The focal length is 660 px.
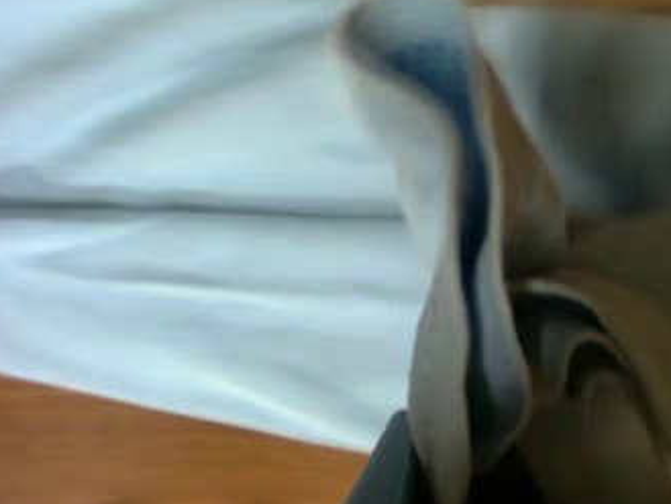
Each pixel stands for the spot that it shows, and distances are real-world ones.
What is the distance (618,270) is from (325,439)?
13.2cm

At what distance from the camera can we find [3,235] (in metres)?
0.268

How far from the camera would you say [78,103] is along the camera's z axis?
0.789 ft

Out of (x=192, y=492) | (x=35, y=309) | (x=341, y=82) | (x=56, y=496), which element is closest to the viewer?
(x=341, y=82)

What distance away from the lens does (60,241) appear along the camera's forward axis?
25.9cm

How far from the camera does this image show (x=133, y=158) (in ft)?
0.783

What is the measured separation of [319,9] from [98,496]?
0.852 feet

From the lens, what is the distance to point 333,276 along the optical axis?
216mm

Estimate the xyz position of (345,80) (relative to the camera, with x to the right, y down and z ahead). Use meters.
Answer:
(0.003, -0.049, 0.188)

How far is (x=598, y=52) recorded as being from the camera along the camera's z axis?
15.7cm

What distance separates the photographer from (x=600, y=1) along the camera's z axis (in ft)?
0.494

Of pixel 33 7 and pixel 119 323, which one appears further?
pixel 119 323

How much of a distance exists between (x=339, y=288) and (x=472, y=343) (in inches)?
5.12

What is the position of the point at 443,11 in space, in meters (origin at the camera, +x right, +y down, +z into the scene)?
(0.028, -0.064, 0.169)

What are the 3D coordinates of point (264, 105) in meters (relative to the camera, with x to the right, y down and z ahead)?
(-0.021, -0.045, 0.207)

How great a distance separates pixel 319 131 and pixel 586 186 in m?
0.081

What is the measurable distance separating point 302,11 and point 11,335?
0.624 feet

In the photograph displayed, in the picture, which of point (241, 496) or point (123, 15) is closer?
point (123, 15)

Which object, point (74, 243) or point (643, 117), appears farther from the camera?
point (74, 243)

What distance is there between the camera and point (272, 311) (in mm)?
234

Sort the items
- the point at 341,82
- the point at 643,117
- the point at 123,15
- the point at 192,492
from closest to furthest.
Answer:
1. the point at 643,117
2. the point at 341,82
3. the point at 123,15
4. the point at 192,492

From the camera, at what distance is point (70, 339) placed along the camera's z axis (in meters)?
0.284

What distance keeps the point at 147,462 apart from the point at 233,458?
0.049m
